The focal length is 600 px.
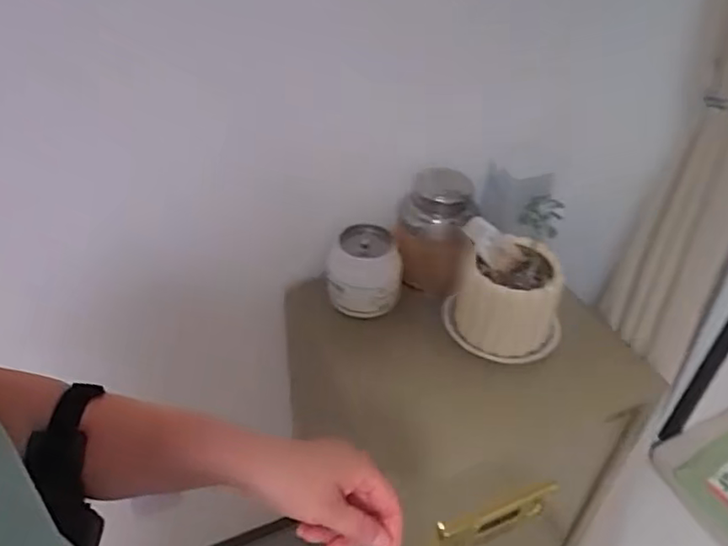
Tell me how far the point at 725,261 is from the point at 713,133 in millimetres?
217

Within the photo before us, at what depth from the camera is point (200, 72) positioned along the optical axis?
680 mm

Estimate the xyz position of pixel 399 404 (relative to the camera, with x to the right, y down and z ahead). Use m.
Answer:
(0.053, 0.195, 0.891)

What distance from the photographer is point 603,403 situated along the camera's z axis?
868 mm

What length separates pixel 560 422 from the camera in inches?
34.17

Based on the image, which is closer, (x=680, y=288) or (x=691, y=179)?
(x=691, y=179)

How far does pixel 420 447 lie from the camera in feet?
2.890

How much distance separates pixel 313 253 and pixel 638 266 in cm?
49.1

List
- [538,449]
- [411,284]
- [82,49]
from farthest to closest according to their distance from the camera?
[411,284] → [538,449] → [82,49]

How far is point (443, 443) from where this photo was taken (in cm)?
86.8

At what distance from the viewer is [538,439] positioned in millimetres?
864

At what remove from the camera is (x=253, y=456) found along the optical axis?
1.452 ft

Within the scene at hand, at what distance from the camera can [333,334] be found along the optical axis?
3.027ft

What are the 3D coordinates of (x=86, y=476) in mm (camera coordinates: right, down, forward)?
(-203, 149, 441)

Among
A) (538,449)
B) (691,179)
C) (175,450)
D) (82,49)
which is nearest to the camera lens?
(175,450)

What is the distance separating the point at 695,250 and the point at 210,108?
2.269 ft

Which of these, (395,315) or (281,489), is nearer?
(281,489)

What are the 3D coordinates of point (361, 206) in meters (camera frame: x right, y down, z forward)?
(-0.005, -0.109, 0.987)

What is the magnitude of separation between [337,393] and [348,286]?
6.65 inches

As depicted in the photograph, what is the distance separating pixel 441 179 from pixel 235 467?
0.585 meters

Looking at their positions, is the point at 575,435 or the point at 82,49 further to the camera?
the point at 575,435

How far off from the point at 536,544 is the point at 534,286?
772 mm

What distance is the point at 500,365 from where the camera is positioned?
0.890m
